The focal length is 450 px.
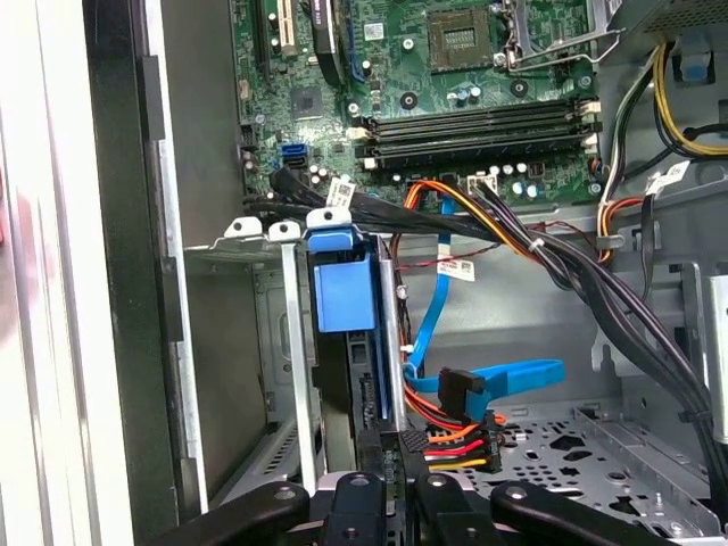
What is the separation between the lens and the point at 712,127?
304 millimetres

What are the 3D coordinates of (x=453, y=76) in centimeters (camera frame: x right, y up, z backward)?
(6.3, 13.9, -31.0)

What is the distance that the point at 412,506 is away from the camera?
116 mm

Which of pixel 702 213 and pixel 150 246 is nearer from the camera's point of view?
pixel 150 246

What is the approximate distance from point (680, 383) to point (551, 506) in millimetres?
133

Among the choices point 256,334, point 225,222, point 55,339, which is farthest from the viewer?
point 55,339

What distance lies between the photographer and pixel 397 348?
0.610ft

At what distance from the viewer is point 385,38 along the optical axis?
1.027ft

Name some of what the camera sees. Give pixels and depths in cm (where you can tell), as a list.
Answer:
- blue bracket (339,286): 17.5 cm
- blue data cable (499,374)

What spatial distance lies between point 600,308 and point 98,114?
22.9 cm

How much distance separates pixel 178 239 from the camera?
170mm

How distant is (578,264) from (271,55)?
9.69 inches

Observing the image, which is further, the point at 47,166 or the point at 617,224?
the point at 47,166

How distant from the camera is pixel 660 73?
0.916 feet

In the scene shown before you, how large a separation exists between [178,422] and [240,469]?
86 mm

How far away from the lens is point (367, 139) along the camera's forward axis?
0.992ft

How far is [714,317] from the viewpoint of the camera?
0.161 metres

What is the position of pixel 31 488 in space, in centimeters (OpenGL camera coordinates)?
(-26.4, -16.8, -35.7)
